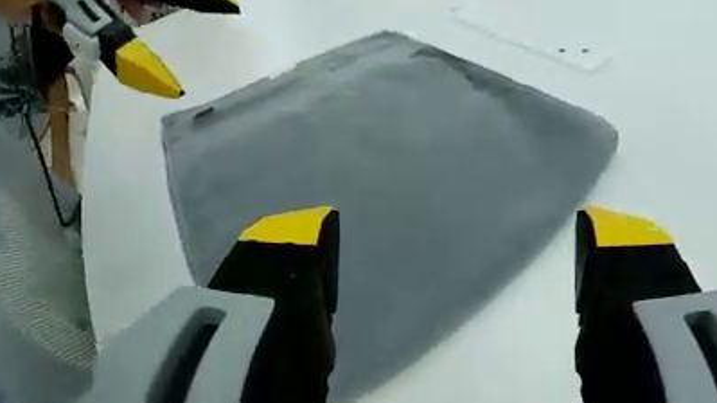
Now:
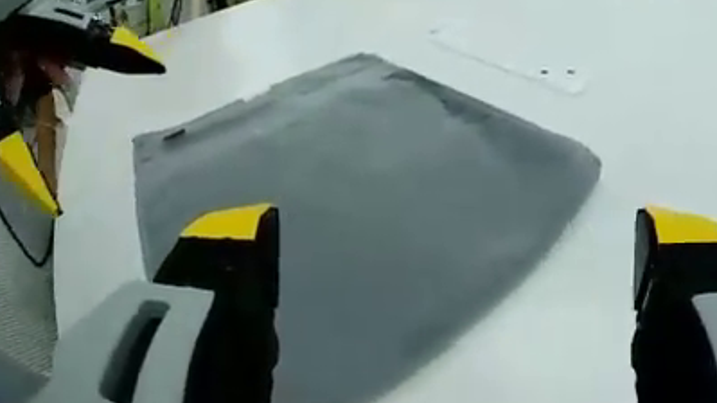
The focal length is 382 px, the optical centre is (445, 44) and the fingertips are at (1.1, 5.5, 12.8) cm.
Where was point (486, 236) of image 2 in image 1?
[510, 206]
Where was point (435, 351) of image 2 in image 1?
[459, 321]
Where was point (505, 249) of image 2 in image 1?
[528, 218]
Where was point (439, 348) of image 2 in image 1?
[462, 317]
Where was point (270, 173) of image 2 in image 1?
[303, 149]
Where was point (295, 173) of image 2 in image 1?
[327, 148]
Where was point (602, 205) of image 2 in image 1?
[618, 176]
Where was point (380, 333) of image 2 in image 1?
[412, 301]
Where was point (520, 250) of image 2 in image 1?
[542, 220]
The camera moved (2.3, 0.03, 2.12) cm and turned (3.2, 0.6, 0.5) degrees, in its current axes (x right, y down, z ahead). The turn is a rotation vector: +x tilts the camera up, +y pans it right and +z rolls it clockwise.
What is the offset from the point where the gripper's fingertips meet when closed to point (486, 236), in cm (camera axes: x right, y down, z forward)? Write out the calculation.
Same point in image 1: (510, 206)
Lens distortion: too large to triangulate
Depth ~ 24.8 cm
Right of the camera ~ 2.9 cm
Down from the camera ~ 13.8 cm
Offset = (right, down, depth) - fingertips = (2.9, 13.8, 24.8) - (1.1, 5.5, 12.8) = (1.8, 8.3, 12.0) cm
If I closed now, would that point be between the fingertips? no
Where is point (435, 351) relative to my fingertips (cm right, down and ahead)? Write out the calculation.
Same point in image 1: (459, 321)
Lens distortion: too large to triangulate
Depth ~ 16.8 cm
Right of the camera ~ -0.5 cm
Down from the camera ~ 17.8 cm
Offset = (right, down, depth) - fingertips = (-0.5, 17.8, 16.8) - (1.1, 5.5, 12.8) = (-1.6, 12.3, 4.0) cm
If I closed now, would that point be between the fingertips? no
